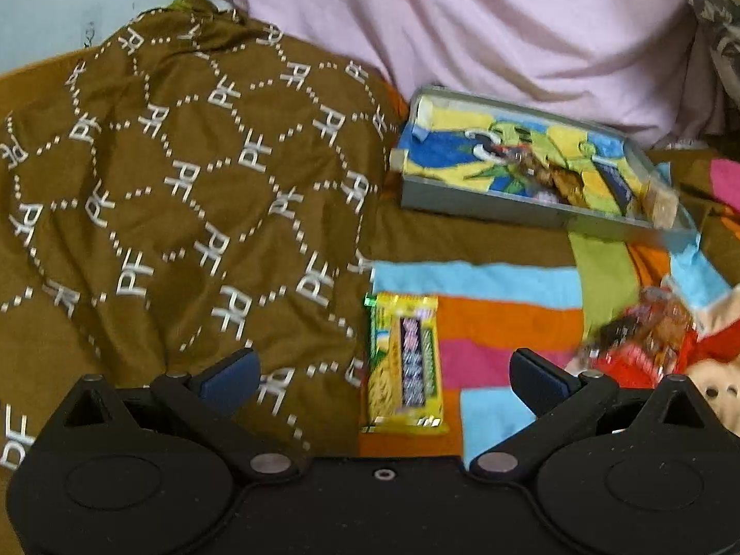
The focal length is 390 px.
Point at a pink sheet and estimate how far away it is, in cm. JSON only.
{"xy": [542, 5], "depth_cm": 45.1}
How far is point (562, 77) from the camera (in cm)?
49.8
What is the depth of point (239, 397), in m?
0.117
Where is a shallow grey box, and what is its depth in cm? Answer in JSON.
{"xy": [422, 192], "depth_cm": 36.4}
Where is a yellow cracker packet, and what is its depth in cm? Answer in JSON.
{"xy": [404, 391], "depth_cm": 25.3}
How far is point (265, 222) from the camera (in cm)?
28.5
